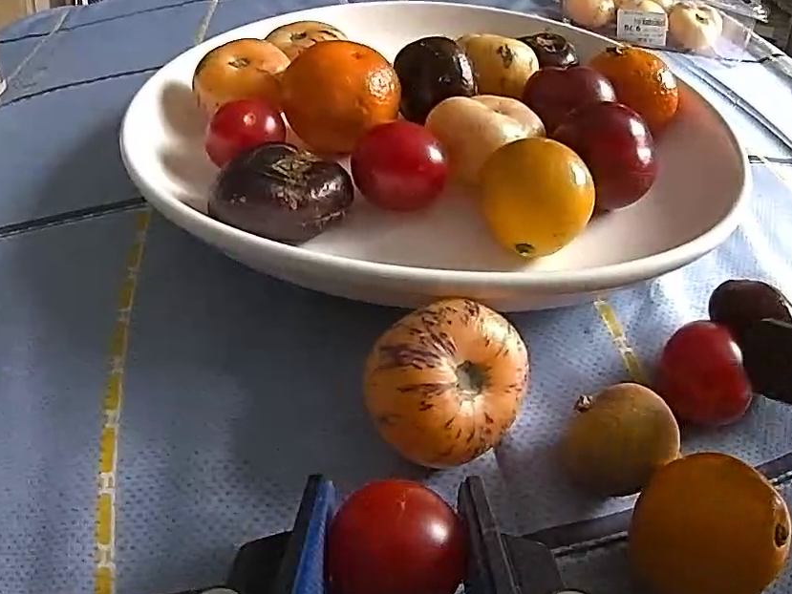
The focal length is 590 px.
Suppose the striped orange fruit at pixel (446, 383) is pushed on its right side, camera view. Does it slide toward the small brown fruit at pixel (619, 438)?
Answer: No.
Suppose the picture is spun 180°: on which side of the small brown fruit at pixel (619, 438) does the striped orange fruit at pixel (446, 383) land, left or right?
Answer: Right.
